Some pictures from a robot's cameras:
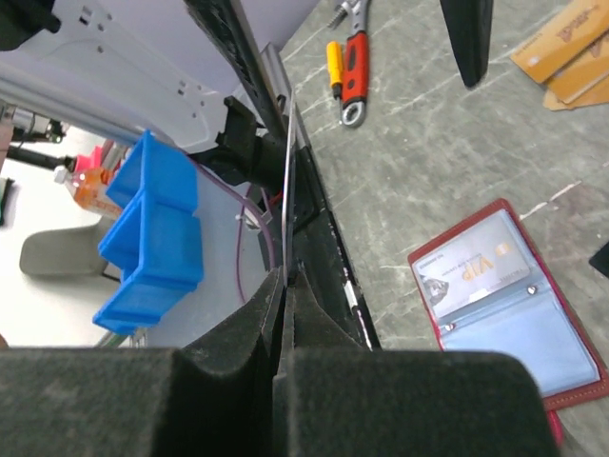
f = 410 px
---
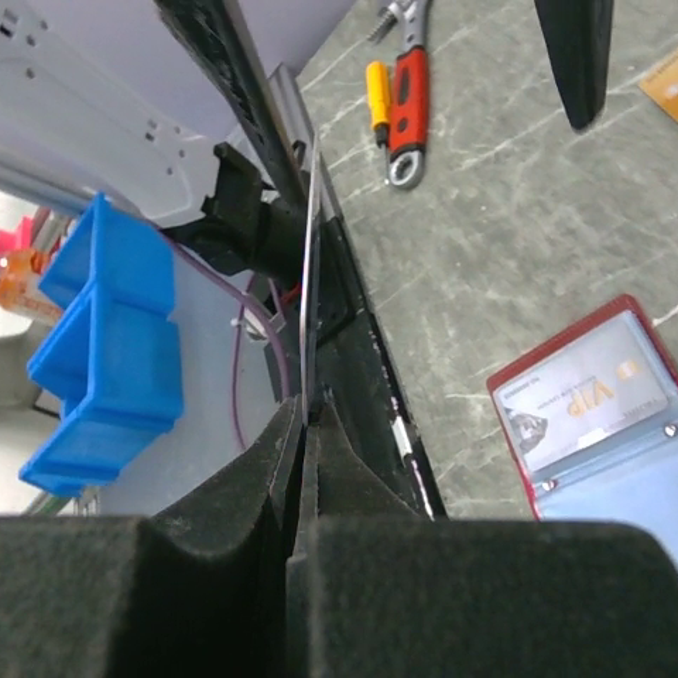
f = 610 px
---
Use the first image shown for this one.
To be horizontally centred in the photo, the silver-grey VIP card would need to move left.
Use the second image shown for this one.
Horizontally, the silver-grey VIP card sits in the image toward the right.
